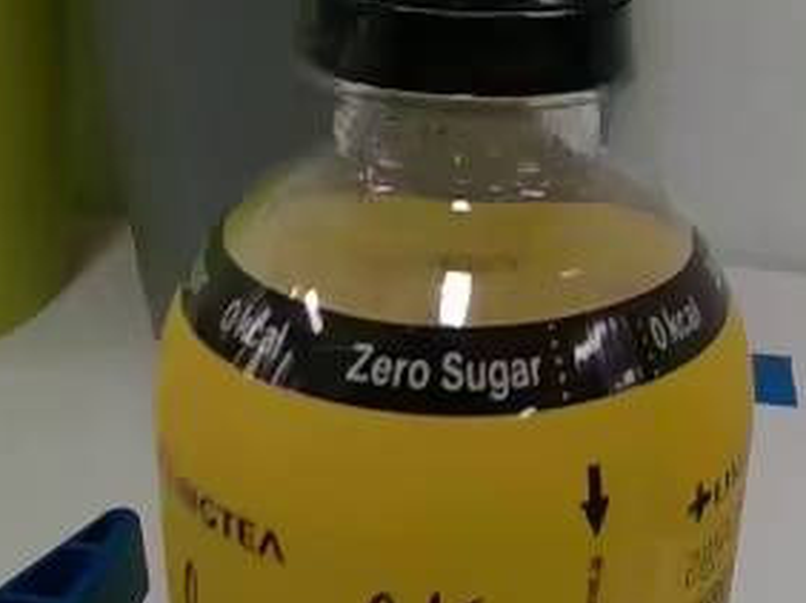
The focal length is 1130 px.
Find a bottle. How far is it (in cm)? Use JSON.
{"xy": [455, 472], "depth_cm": 9.0}
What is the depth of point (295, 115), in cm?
31.6
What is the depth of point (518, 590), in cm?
9.3
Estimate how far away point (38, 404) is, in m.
0.378
